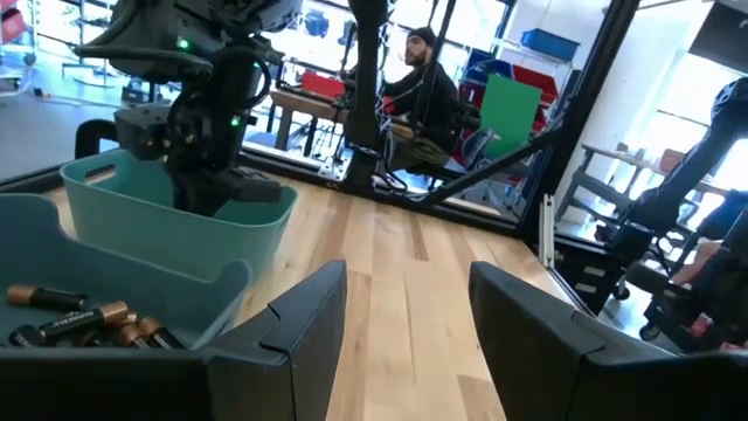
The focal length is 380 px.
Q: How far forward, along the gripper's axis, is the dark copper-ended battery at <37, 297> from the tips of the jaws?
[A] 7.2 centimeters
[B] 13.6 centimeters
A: [B]
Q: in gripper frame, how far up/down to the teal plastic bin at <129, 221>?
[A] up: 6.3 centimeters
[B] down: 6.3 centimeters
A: [B]
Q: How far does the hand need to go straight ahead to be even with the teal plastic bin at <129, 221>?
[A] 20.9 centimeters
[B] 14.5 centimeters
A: [A]
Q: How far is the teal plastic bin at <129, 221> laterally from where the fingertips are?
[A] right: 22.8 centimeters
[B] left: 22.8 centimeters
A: [B]
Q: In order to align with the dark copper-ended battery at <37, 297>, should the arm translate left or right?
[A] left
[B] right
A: [A]
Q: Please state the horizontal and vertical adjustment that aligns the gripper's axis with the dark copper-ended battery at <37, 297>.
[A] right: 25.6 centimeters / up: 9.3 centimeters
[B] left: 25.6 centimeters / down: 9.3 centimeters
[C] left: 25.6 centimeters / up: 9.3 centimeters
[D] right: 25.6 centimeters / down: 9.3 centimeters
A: [B]
